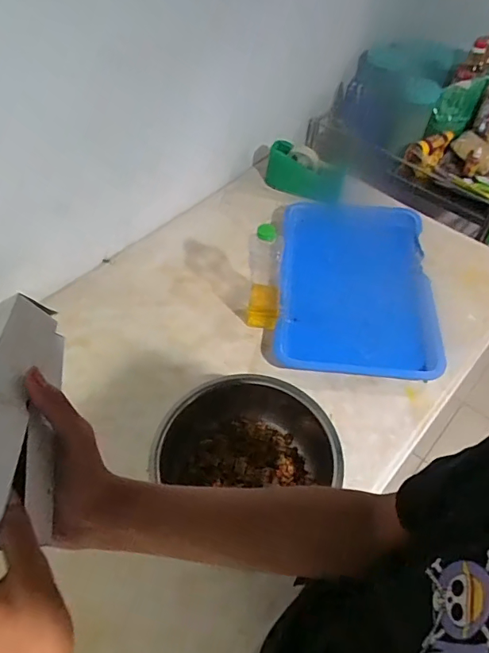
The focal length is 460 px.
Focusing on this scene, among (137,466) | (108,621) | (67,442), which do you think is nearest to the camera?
(67,442)

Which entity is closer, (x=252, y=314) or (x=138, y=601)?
(x=138, y=601)

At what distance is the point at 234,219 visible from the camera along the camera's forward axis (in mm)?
1171

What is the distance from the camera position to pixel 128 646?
0.592m

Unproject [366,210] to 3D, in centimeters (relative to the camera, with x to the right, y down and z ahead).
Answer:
(28.4, -26.9, 107.3)

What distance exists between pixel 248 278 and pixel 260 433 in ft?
1.214

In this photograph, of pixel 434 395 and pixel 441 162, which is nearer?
pixel 434 395

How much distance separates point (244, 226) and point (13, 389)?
918 millimetres

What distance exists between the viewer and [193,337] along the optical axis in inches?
37.63

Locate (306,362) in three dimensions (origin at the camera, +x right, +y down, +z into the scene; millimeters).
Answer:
(118, 69, 876)

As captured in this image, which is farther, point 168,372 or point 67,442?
point 168,372

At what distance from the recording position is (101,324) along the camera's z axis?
3.174ft

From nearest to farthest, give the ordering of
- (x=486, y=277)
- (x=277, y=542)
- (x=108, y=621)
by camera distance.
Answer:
(x=277, y=542) < (x=108, y=621) < (x=486, y=277)

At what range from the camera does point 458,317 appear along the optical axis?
98.5 cm

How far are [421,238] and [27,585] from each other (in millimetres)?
1033

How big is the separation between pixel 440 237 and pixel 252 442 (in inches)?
26.60

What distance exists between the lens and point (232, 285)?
1026 millimetres

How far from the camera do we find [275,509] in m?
0.403

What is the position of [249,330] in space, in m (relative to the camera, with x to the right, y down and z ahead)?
(0.011, 0.009, 0.950)

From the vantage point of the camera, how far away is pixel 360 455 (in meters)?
0.781

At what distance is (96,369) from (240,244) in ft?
1.629

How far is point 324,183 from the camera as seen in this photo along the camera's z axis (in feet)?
3.850

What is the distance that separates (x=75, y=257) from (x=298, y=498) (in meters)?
0.809
